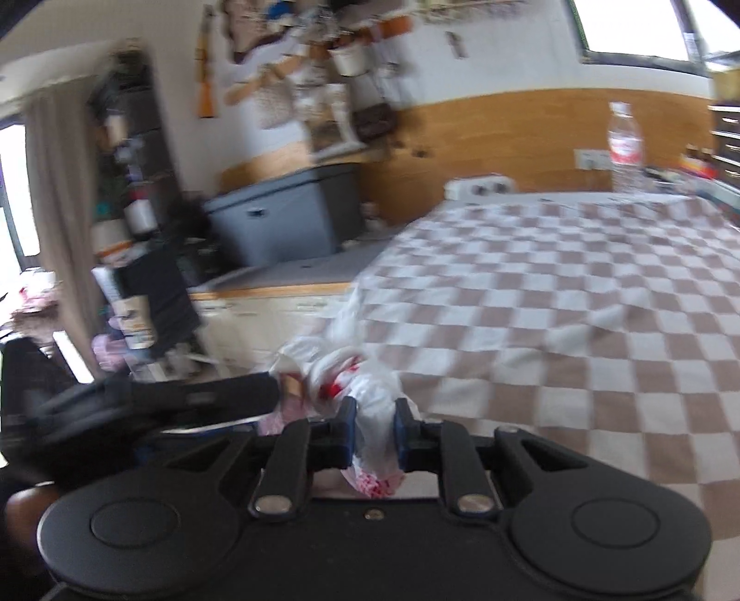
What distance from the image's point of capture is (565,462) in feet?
0.23

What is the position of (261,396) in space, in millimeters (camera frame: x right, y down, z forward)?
(-50, 32, 139)

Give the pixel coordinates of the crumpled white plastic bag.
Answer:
(377,393)

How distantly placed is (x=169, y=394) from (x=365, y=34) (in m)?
1.68

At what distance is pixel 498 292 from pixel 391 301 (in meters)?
0.12

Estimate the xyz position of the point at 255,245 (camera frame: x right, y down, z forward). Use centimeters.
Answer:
(-59.2, -36.9, 157.9)

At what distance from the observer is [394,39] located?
3.719ft

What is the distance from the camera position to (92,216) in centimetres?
151.3

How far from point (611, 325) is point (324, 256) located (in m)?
1.29

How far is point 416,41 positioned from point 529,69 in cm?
49.4

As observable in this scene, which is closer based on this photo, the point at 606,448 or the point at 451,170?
the point at 606,448

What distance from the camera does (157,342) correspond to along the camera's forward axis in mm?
1322

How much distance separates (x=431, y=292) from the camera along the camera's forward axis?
403mm

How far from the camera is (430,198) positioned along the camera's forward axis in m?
1.49

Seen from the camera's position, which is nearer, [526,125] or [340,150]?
[526,125]

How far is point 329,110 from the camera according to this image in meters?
1.35

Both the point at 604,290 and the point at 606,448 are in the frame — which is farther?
the point at 604,290

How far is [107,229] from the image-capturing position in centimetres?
161.4
